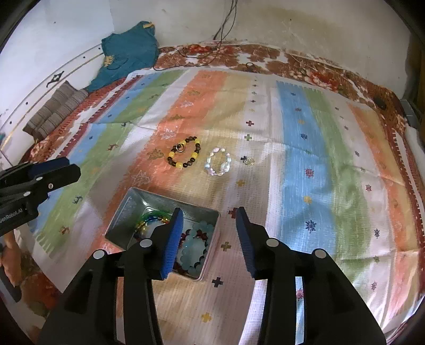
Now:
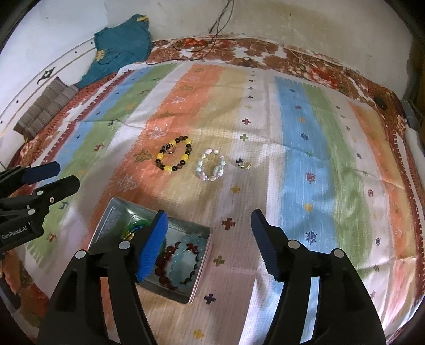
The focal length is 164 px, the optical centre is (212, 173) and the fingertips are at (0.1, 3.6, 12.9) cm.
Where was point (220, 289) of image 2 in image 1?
[227, 272]
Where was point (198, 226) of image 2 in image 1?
[207, 215]
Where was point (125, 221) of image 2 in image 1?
[139, 212]
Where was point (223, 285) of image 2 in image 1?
[230, 269]
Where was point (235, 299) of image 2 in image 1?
[241, 282]
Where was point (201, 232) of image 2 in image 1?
[210, 220]
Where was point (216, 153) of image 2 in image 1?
[222, 151]
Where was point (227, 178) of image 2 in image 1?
[233, 173]
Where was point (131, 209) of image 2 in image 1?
[145, 200]
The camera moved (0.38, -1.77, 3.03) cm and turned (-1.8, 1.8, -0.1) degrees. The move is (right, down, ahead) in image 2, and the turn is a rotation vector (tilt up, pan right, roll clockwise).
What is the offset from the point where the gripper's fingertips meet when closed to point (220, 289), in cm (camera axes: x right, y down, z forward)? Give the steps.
In image 1: (227, 272)
Lens distortion: too large to triangulate
Depth by eye ~ 17.5 cm
Right of the camera ~ 1.2 cm
Down from the camera ~ 15.2 cm
From the fingertips = (right, down, depth) - fingertips = (1.2, 15.2, 17.5) - (0.1, 3.6, 12.9) = (1.1, 11.6, 4.6) cm
Is that point where the fingertips would close? no
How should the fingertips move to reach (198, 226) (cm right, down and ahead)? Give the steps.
In image 1: (207, 215)
Lens distortion: too large to triangulate
Depth by eye ~ 17.4 cm
Right of the camera ~ -1.5 cm
Down from the camera ~ 5.9 cm
From the fingertips = (right, down, depth) - fingertips = (-1.5, 5.9, 17.4) - (0.1, 3.6, 12.9) = (-1.6, 2.3, 4.5) cm
Is that point where the fingertips would close? no
